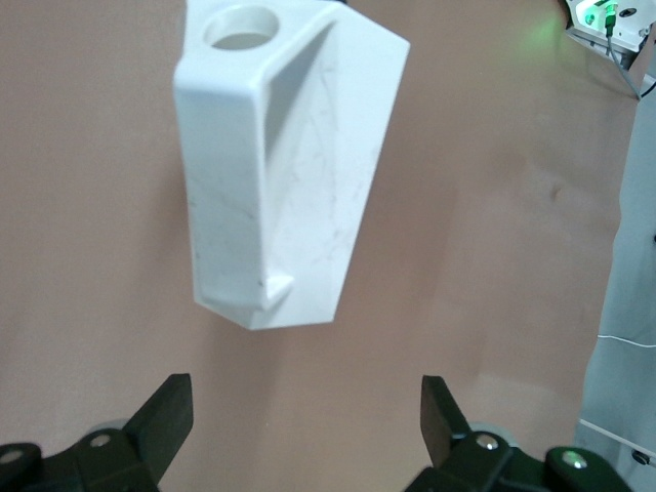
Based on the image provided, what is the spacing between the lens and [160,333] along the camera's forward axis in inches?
17.59

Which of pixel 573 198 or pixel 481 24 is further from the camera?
pixel 573 198

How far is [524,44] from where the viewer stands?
636mm

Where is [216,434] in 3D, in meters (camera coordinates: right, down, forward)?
(-0.135, 0.217, 0.467)

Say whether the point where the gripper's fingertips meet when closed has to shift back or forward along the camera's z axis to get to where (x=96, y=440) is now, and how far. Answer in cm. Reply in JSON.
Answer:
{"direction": "back", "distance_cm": 6.0}

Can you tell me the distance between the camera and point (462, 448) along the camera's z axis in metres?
0.10

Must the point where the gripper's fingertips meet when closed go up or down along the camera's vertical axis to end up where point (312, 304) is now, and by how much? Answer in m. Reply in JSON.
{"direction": "up", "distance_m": 0.046}

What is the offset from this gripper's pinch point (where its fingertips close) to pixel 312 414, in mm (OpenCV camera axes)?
(-14, 148, 344)

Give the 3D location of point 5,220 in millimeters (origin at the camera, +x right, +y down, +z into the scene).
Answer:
(-330, -30, 399)

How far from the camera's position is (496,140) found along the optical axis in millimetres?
614

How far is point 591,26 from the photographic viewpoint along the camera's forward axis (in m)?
0.67

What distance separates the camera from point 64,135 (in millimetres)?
417

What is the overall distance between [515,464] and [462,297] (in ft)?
1.68

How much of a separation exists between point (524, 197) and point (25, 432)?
0.71 meters

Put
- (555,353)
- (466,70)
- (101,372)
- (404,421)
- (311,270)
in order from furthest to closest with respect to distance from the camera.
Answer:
(555,353)
(466,70)
(404,421)
(101,372)
(311,270)

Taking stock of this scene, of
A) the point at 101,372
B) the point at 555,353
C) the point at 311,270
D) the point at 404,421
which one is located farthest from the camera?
the point at 555,353

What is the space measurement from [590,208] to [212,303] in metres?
0.75

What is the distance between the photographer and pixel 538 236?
0.64m

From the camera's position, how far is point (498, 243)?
613 mm

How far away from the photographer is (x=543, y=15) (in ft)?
2.14

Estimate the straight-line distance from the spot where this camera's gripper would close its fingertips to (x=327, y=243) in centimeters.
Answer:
8.2

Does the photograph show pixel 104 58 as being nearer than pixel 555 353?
Yes

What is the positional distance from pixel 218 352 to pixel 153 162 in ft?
0.76

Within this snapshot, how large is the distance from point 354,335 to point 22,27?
0.50 metres

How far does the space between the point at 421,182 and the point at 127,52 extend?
39.8 centimetres

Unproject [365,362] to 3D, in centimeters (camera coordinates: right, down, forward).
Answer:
(4.6, 15.1, 53.4)

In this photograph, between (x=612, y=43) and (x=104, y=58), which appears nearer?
(x=104, y=58)
